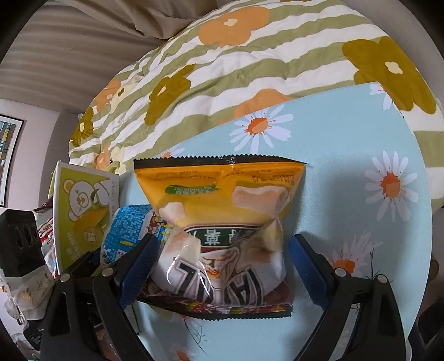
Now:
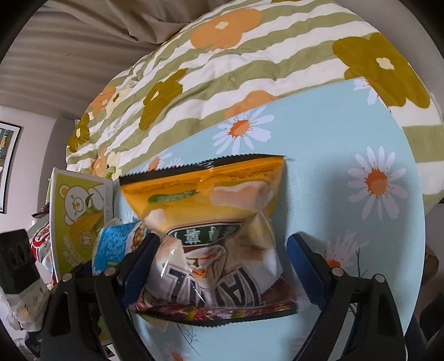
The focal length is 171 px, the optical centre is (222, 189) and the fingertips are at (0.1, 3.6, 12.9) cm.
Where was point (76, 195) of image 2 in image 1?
[81, 190]
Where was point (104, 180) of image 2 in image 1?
[110, 175]
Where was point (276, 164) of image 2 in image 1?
[296, 169]
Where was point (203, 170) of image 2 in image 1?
[224, 165]
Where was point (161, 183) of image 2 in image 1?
[178, 172]
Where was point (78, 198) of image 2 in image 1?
[83, 194]
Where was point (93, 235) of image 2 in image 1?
[98, 232]
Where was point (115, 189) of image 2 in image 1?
[121, 184]
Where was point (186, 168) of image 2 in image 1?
[206, 160]
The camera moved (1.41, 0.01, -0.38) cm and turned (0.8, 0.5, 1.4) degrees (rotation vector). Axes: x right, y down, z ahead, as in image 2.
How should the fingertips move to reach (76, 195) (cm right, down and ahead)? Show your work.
Same point in image 1: (81, 190)
Lens distortion: too large to triangulate
Estimated depth ~ 18.7 cm
Right of the camera ~ -22.1 cm
Down from the camera ~ 1.0 cm
Offset = (right, down, depth) - fingertips = (-22.1, 1.0, 18.7) - (0.1, 3.6, 12.9) = (-22.2, -2.6, 5.8) cm
Between the fingers? no
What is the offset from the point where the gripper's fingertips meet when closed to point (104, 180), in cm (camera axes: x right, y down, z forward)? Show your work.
Same point in image 1: (110, 175)
Lens distortion: too large to triangulate
Estimated depth ~ 24.1 cm
Right of the camera ~ -20.3 cm
Down from the camera ~ -1.5 cm
Offset = (right, down, depth) - fingertips = (-20.3, -1.5, 24.1) - (0.1, 3.6, 12.9) = (-20.4, -5.1, 11.2) cm
Between the fingers? no
